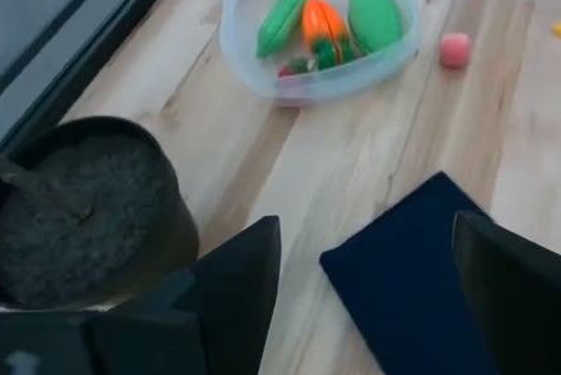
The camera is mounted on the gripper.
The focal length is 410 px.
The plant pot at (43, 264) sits 218 millimetres from the gripper's fingertips.
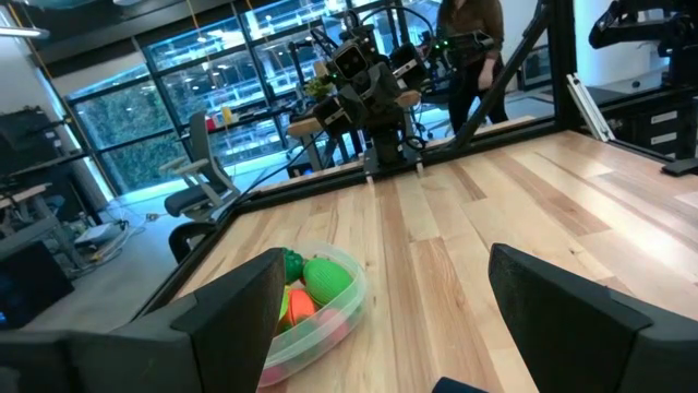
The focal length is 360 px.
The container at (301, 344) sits 221 millimetres from the gripper's fingertips.
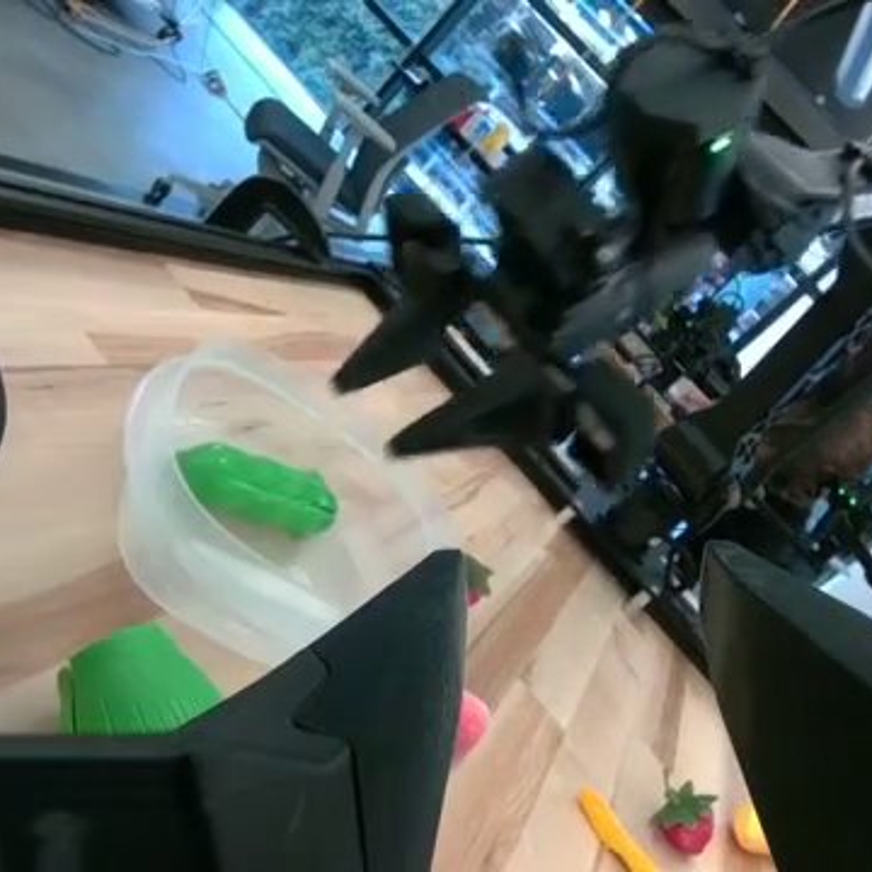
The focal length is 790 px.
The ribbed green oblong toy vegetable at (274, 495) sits 282 millimetres from the gripper's fingertips.
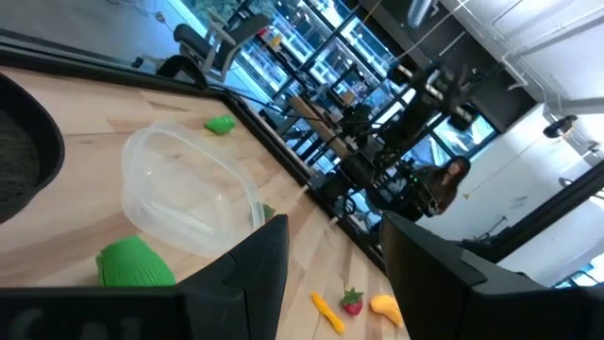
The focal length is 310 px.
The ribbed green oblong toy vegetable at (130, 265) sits 178 millimetres from the gripper's fingertips.
